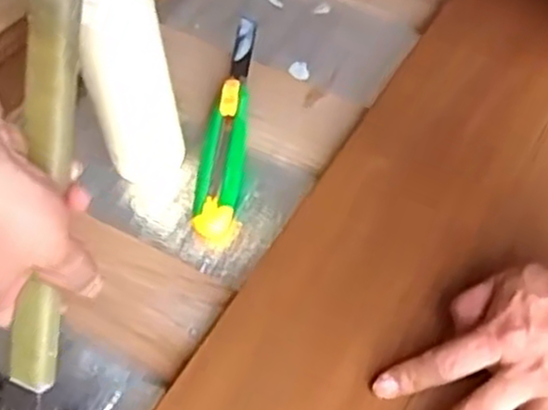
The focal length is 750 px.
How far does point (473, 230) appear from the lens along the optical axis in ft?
1.770

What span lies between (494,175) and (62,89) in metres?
0.330

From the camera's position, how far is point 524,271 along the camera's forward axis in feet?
1.538

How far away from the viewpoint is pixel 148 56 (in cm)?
53.6

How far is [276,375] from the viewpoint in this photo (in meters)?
0.486

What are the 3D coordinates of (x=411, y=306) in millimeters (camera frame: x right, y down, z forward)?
(94, 70, 513)

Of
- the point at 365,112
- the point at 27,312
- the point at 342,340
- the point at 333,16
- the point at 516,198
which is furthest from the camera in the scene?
the point at 333,16

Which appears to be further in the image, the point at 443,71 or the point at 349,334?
the point at 443,71

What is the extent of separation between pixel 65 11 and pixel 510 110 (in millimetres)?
380

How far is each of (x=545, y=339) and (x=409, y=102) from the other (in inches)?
9.57

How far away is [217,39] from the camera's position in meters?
0.728

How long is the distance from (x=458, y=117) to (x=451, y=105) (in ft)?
0.042

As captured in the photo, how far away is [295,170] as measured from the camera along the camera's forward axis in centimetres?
61.4

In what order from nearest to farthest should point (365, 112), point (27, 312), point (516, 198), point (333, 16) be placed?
point (27, 312) < point (516, 198) < point (365, 112) < point (333, 16)

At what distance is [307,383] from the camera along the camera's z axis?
1.583 ft

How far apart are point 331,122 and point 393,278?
0.561 ft

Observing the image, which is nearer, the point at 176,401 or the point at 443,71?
the point at 176,401

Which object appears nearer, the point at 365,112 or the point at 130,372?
the point at 130,372

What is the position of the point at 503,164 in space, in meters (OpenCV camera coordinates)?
(0.179, -0.032, 0.577)

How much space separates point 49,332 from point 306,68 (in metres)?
0.352

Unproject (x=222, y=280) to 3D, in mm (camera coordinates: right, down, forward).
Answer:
(-38, 56, 553)

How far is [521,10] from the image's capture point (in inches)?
27.44

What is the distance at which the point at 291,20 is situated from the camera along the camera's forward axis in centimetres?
73.6
